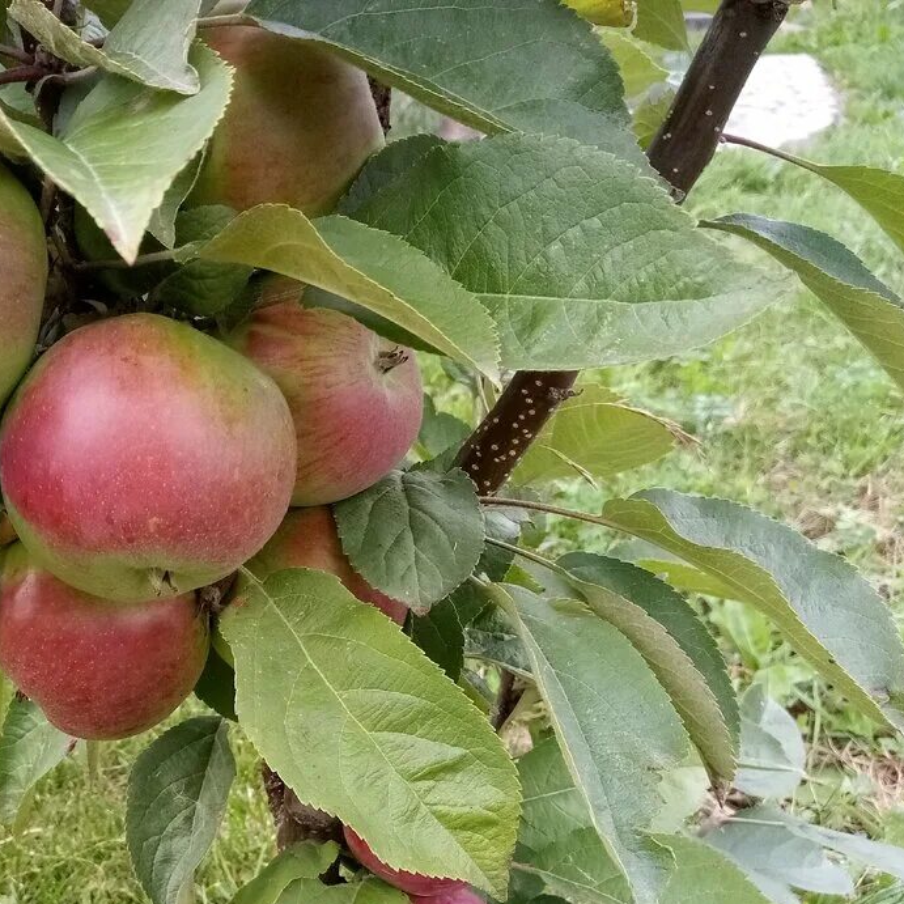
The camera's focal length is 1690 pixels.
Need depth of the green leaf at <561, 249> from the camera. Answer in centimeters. Estimated at 40.4 centimeters.
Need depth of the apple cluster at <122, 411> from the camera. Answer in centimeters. Estimated at 38.9 centimeters.
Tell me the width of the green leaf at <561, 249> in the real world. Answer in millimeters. Maybe 54 millimeters.
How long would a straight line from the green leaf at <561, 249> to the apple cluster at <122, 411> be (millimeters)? 113 millimeters
